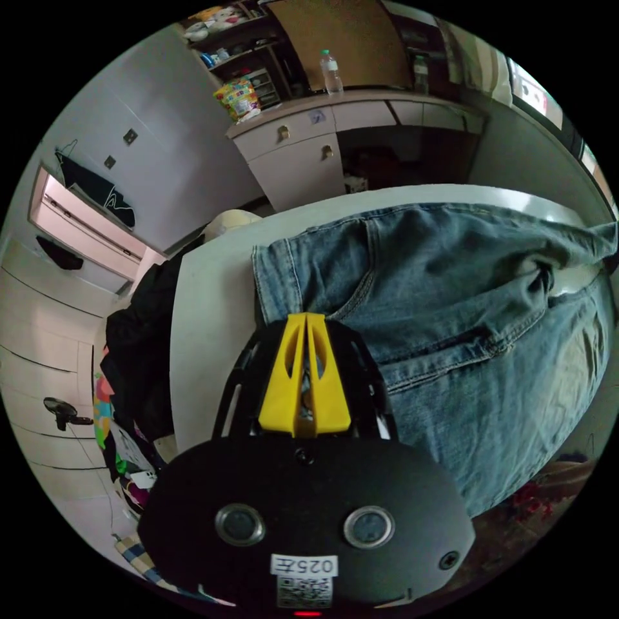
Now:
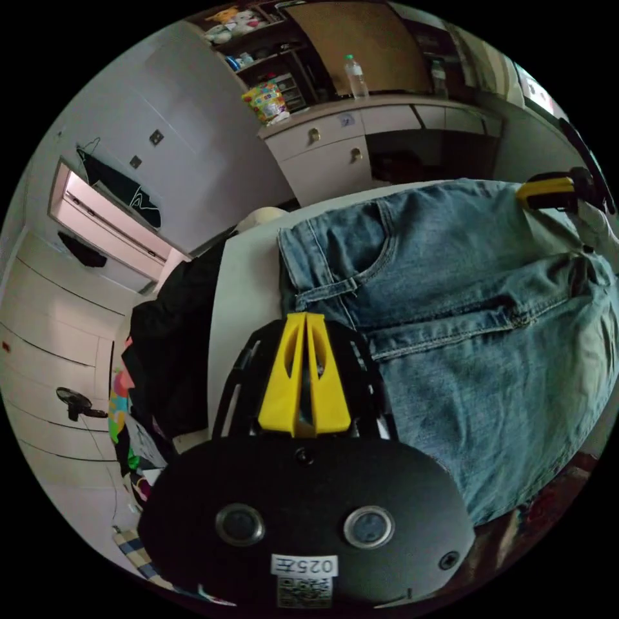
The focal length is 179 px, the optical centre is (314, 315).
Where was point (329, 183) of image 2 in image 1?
[302, 180]
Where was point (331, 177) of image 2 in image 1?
[305, 174]
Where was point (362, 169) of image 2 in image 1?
[333, 166]
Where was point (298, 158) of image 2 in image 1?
[271, 155]
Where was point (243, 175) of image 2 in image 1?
[216, 172]
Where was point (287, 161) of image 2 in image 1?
[259, 158]
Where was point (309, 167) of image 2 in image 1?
[281, 164]
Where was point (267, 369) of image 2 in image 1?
on the gripper
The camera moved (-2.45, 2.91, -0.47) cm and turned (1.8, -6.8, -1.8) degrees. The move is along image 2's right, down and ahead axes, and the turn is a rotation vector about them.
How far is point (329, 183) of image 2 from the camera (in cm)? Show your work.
Same point in image 1: (302, 180)
Lens distortion: too large to triangulate
Depth by eye: about 80.9 cm
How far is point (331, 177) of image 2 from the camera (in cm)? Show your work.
Same point in image 1: (305, 174)
Lens distortion: too large to triangulate
Depth by eye: about 77.4 cm
